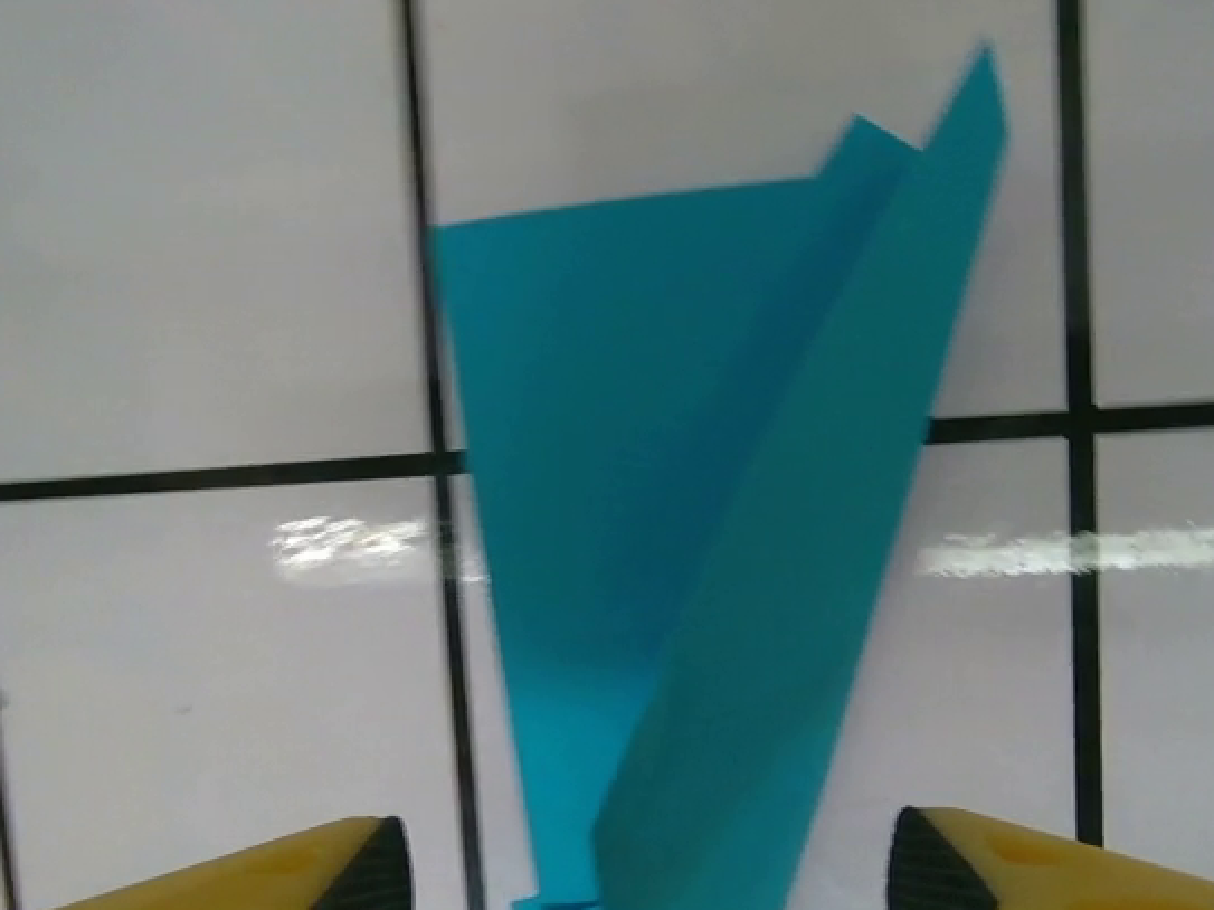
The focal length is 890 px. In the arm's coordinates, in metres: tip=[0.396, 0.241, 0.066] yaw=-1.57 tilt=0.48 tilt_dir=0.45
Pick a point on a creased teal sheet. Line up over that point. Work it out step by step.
Creased teal sheet: pixel (698, 372)
Going straight down, the gripper lands at: (715, 733)
Error right in the picture ≈ 0.000 m
Error up in the picture ≈ 0.056 m
Picture right, in the arm's axes = (cos(yaw), sin(yaw)) = (cos(-1.57), sin(-1.57)) = (0.001, -1.000)
Picture up, in the arm's axes = (-sin(yaw), cos(yaw)) = (1.000, 0.001)
Move = error right × picture right + error up × picture up = 0.000 × (0.001, -1.000) + 0.056 × (1.000, 0.001) = (0.056, 0.000) m
Goal = tip + move = (0.396, 0.241) + (0.056, 0.000) = (0.452, 0.241) m
Distance to move = √(0.056² + 0.000²) = 0.056 m
Lined up before the move (within 0.02 m)? 0.056 ≥ 0.02, so no
